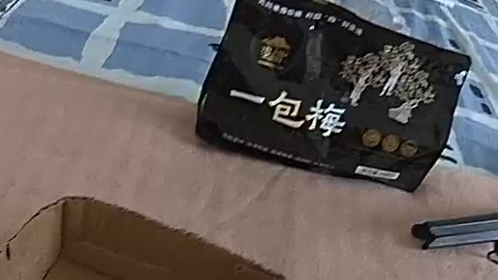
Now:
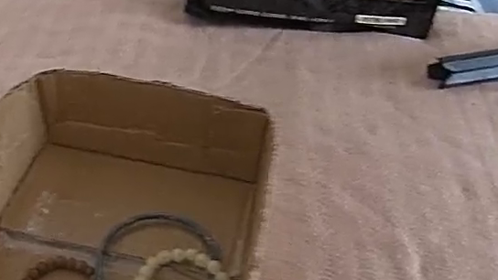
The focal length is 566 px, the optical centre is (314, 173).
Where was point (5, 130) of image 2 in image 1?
[29, 247]
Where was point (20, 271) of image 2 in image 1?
out of view
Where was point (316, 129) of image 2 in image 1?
out of view
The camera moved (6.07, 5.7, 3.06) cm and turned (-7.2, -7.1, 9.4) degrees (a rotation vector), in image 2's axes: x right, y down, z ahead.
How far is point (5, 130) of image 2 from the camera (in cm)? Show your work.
Same point in image 1: (29, 247)
Lens distortion: too large to triangulate
Estimated depth ≈ 31.2 cm
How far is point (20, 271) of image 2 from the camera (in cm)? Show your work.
Same point in image 1: out of view, so can't triangulate
Estimated depth ≈ 29.2 cm
